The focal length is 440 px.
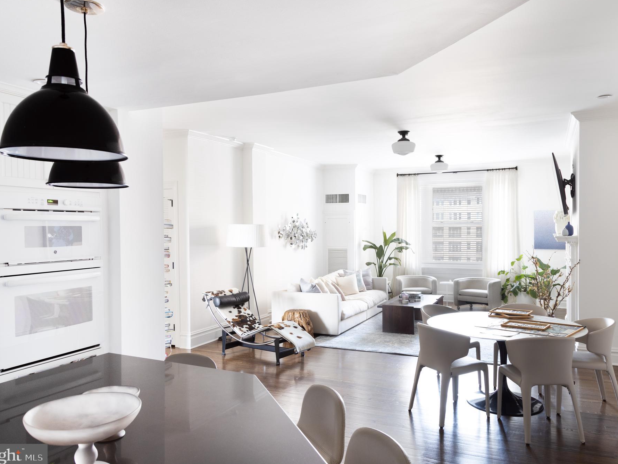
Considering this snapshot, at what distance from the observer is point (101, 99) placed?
3.17m

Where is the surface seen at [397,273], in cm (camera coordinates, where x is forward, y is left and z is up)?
(968, -194, -90)

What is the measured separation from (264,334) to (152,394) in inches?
147

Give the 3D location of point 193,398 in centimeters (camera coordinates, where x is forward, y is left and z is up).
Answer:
(170, 44, -63)

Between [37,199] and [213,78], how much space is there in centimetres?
145

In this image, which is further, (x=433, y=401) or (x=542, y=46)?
(x=433, y=401)

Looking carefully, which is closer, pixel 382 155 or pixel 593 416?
pixel 593 416

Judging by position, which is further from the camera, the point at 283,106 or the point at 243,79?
the point at 283,106

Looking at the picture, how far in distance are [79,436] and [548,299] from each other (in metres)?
6.14

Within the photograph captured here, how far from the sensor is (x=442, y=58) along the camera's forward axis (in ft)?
10.7

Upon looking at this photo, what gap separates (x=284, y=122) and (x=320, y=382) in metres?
2.95

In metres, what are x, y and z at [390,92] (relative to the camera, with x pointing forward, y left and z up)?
(4.10, -0.76, 1.30)

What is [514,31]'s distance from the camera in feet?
9.12

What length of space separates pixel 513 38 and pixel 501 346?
248 centimetres

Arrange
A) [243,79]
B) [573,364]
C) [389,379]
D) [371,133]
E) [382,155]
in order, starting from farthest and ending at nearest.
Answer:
[382,155] > [371,133] > [389,379] > [573,364] > [243,79]

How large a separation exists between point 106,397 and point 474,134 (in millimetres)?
5707

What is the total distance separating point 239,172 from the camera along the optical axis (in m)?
6.68

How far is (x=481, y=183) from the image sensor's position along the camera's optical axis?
9.02 m

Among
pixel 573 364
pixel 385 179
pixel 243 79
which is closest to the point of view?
pixel 243 79

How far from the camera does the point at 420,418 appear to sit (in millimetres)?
3466

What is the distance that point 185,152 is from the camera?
564 centimetres

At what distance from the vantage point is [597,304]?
479cm

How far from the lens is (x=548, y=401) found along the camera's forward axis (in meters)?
3.38
